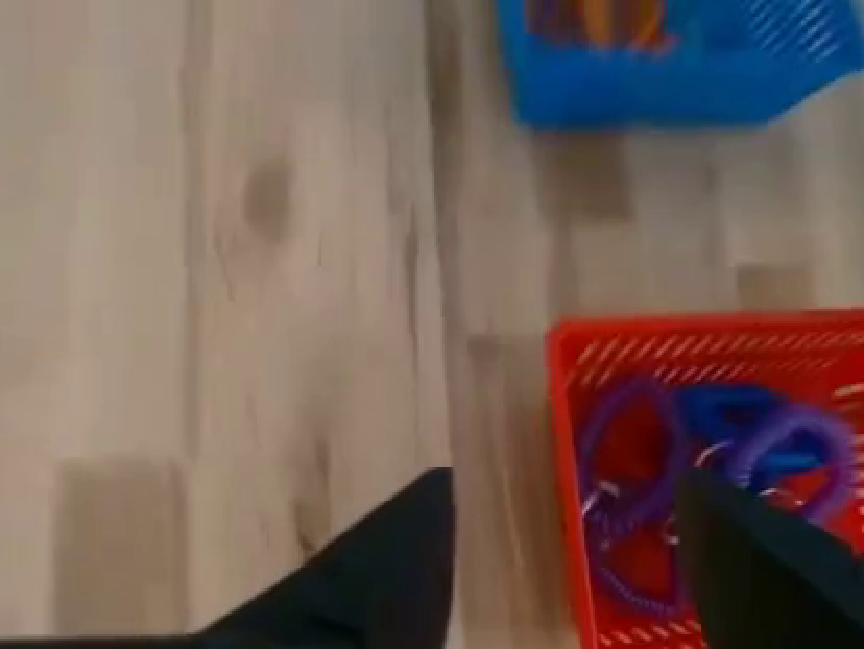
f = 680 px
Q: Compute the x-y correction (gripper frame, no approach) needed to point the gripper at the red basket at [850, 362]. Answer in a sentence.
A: You'd move 12.2 cm right and 3.3 cm down.
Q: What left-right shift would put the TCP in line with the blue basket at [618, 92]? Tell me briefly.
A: Close to 3.0 cm right.
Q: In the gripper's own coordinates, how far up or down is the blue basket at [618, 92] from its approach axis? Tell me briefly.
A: Roughly 6.6 cm up.
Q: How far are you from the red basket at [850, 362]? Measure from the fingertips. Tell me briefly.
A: Around 20.1 cm, I'd say.
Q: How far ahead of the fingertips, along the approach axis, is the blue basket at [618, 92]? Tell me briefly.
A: Still 19.3 cm.
